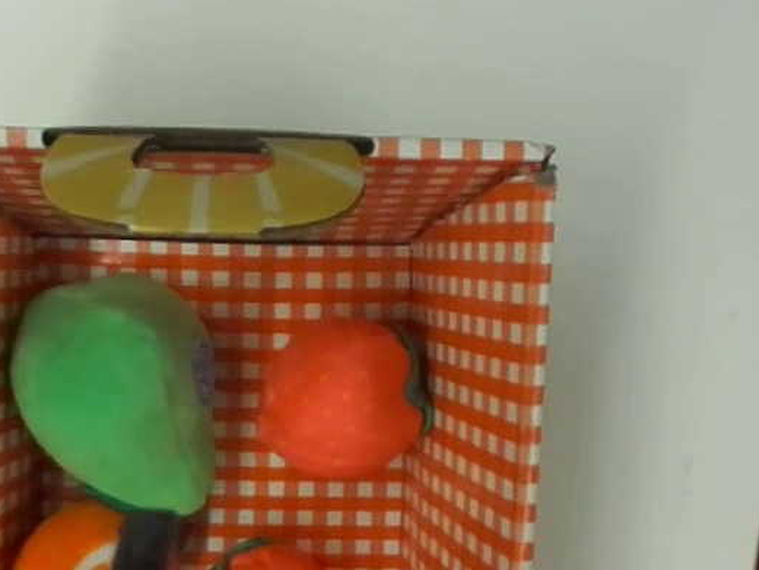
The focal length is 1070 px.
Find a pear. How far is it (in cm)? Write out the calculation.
Pixel: (114, 385)
Edge pixels: (109, 277), (115, 508)
Span in pixels = sqrt((115 - 109)^2 + (508 - 277)^2) = 231 px
True span: about 7.4 cm
Distance from the camera = focal length * true span / span in pixels = 1070 * 7.4 / 231 = 34.3 cm
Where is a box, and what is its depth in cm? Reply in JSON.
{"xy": [483, 464], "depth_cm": 30.8}
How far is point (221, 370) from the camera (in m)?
0.373
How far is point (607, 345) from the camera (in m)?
0.382
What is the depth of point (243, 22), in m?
0.364
